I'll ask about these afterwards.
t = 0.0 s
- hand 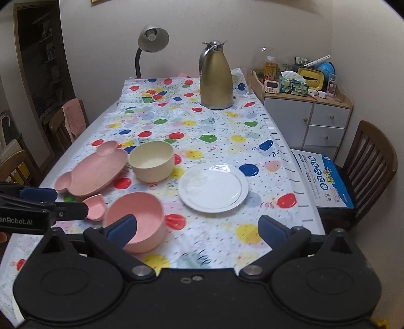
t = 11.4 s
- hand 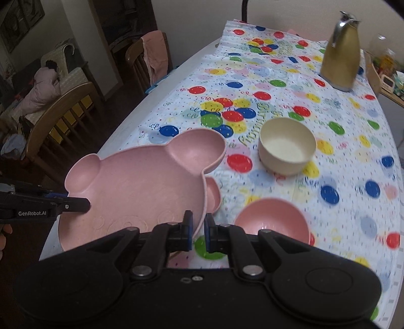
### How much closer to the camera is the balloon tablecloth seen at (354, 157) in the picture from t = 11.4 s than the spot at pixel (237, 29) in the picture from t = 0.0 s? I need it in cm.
53.3 cm

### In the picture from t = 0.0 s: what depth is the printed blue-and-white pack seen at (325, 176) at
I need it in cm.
81.5 cm

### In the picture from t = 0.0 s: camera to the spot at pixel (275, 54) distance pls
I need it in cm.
93.0 cm

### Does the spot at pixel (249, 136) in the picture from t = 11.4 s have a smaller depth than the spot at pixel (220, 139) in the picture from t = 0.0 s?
yes

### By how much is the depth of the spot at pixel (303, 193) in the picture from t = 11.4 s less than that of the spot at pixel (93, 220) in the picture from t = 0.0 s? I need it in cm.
4.6 cm

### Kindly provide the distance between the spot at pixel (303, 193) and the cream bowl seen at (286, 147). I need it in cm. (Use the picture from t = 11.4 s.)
10.7 cm

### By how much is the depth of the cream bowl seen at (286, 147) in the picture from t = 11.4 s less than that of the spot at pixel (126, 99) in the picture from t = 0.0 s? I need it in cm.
51.4 cm

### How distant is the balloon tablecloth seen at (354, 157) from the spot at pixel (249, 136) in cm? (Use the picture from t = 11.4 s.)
26.2 cm

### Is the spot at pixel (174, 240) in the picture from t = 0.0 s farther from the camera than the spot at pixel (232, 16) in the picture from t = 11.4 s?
no

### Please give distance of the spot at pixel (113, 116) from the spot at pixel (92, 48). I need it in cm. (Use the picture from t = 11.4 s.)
84.6 cm

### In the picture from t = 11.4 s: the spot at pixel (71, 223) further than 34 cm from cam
no

